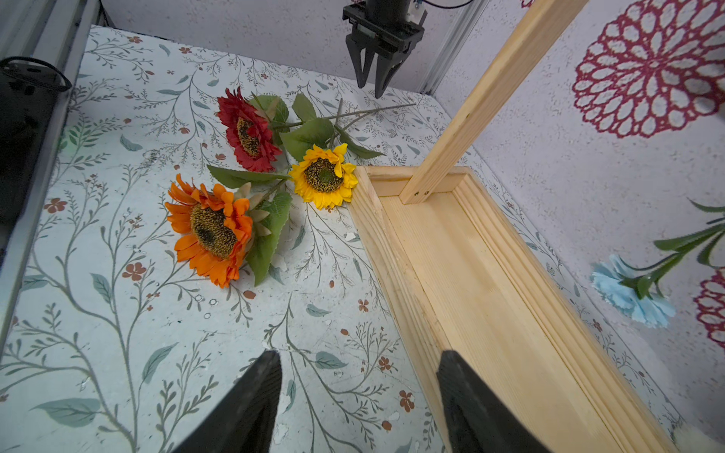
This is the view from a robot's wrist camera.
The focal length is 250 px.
Q1. The sunflower at (326, 180) — how far ahead of the fingertips along the approach axis? [cm] Leave out the unit.
A1. 25.9

Q2. I need to line up with the sunflower at (326, 180). How far sideways? [cm] Leave out the unit. Positive means left.
A2. 4.7

